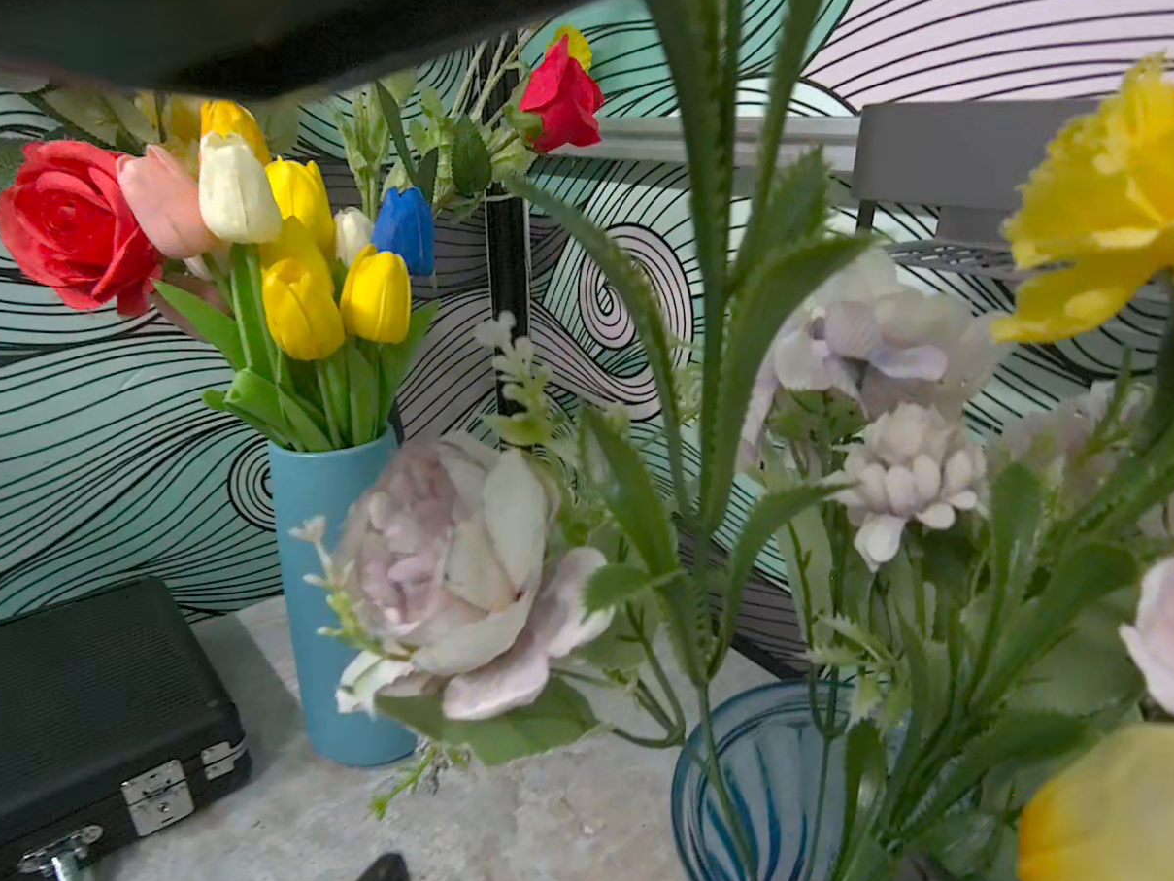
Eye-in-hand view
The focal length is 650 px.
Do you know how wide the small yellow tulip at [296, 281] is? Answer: roughly 3.0 centimeters
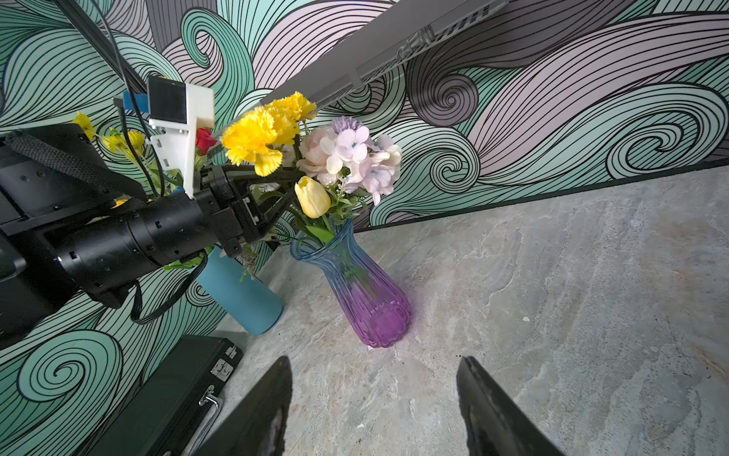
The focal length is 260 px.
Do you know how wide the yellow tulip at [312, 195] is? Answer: roughly 3.0 centimeters
